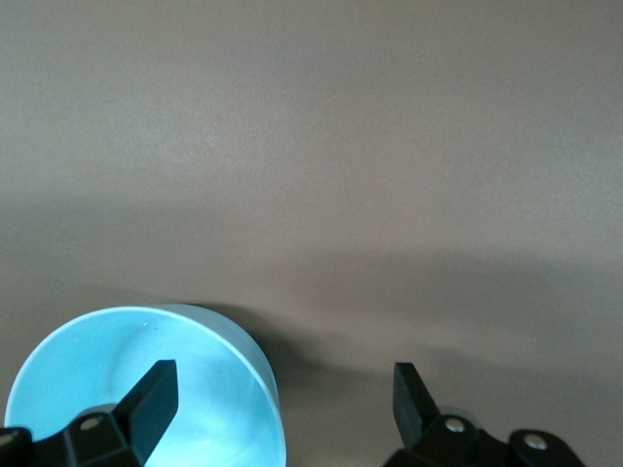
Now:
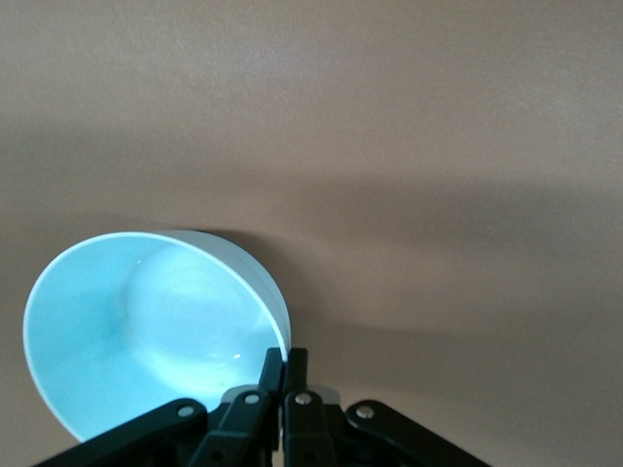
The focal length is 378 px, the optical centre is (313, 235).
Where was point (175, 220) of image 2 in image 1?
[175, 292]
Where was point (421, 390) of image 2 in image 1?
out of view
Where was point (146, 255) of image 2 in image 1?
[143, 329]
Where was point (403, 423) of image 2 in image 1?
on the gripper
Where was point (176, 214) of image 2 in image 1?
[176, 286]
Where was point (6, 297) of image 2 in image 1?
out of view
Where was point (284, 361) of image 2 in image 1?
on the gripper
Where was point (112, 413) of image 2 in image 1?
out of view
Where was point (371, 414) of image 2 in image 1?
on the gripper
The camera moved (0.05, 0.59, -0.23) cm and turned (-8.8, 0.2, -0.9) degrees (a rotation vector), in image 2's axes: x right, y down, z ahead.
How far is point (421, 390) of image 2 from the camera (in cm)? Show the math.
Same point in image 1: out of view, so can't triangulate
Estimated depth ~ 19.6 cm
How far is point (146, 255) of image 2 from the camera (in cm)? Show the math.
Same point in image 1: (143, 329)
Lens distortion: small
Without the rotation = (143, 329) rotated by (8.8, -0.2, 0.9) degrees = (145, 267)
Shift in y = 267 - 255 = 12 px
Pixels from centre = 267 - 235 = 32 px
Depth = (focal length * move down - pixels from centre * move ahead) / shift = (378 * 0.59 - 32 * (-0.23)) / 12 = (223.02 - (-7.36)) / 12 = 230.38 / 12 = 19.2 cm
